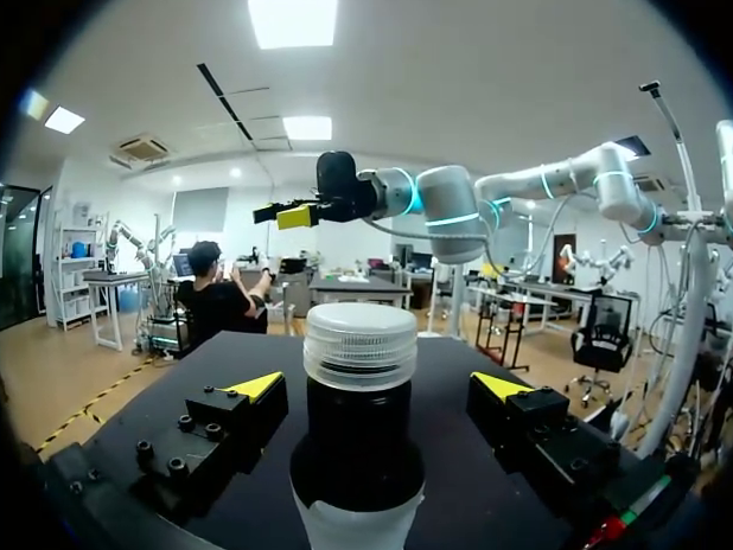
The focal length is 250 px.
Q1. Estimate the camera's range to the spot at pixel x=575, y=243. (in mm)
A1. Around 4309 mm.

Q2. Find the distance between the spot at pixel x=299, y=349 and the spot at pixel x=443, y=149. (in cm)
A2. Roughly 341.9 cm in a straight line.

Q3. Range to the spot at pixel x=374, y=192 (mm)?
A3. Somewhere near 413 mm.

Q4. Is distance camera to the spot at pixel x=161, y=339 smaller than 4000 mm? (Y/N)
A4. Y.

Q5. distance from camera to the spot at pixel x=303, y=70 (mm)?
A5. It's about 1562 mm away.

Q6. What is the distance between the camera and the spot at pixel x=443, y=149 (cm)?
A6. I'd estimate 309.8 cm.

